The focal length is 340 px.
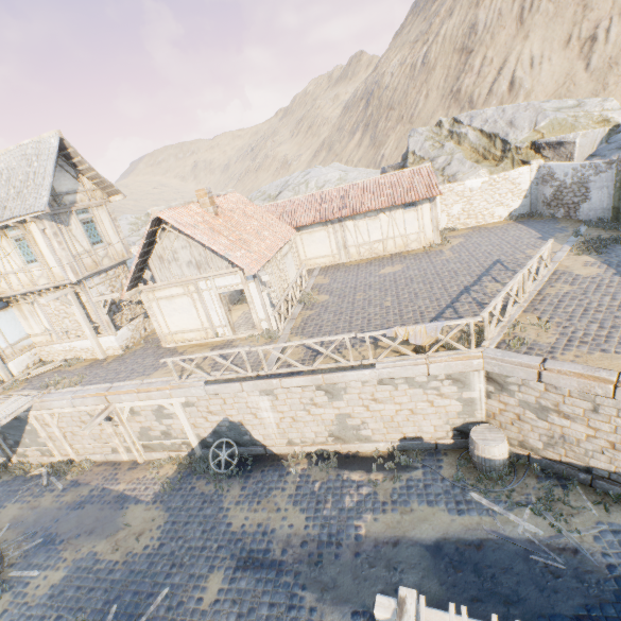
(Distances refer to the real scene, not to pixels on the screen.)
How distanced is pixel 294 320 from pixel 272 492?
22.9 ft

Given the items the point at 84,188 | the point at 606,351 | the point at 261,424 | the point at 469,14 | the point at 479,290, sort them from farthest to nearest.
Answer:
the point at 469,14 > the point at 84,188 > the point at 479,290 > the point at 261,424 > the point at 606,351

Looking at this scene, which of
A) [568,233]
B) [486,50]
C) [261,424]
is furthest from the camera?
[486,50]

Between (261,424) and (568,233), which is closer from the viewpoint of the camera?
(261,424)

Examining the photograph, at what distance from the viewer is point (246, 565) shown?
30.0ft

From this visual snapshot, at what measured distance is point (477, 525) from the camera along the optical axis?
28.8 feet

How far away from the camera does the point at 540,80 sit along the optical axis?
38.8 meters

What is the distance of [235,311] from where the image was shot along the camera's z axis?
60.7 ft

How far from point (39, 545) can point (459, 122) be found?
3537 cm

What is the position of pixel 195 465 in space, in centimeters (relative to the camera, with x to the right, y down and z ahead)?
(-443, 597, 1296)

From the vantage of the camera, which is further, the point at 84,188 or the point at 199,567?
the point at 84,188

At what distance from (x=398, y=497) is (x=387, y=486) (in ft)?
1.52

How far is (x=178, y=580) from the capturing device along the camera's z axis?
9.18 meters

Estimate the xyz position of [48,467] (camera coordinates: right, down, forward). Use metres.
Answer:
(-11.72, 7.02, 14.87)

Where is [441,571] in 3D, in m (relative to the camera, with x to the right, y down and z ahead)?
(3.07, 6.16, 8.03)

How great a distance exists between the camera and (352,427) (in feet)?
38.0

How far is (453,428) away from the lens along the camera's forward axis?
430 inches

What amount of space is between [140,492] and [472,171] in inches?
1038

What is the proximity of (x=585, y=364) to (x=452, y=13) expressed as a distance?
70049mm

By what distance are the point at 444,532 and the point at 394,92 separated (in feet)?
223

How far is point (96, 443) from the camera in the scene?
14.3 meters

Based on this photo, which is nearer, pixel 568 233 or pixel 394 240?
pixel 568 233

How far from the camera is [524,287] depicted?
12.0 m
